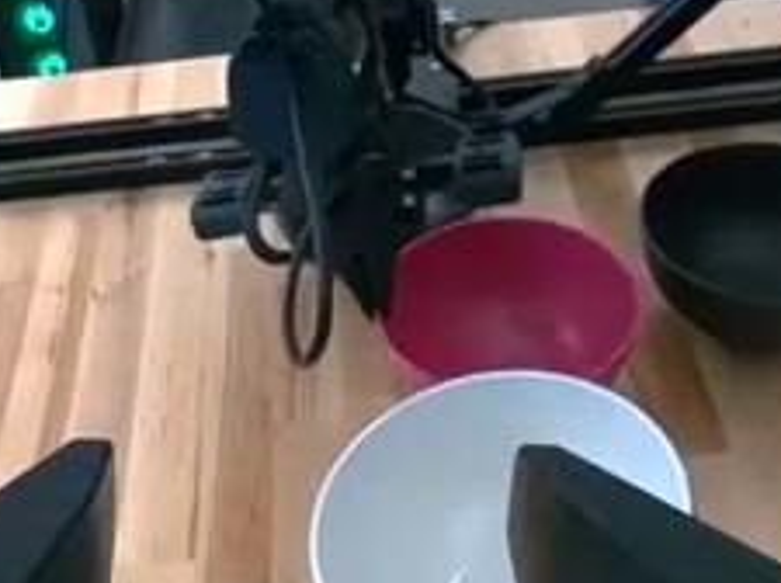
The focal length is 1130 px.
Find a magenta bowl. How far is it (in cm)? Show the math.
Pixel: (508, 303)
Edge pixels: (391, 293), (644, 298)
Size in pixels = sqrt((644 - 391)^2 + (298 - 293)^2) = 253 px
Real size ≈ 14.6 cm
Depth = focal length * real size / size in pixels = 1130 * 14.6 / 253 = 65.2 cm
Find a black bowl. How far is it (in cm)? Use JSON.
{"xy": [779, 241], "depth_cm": 71.2}
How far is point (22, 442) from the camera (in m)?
0.73
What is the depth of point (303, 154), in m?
0.53
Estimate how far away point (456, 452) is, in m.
0.49
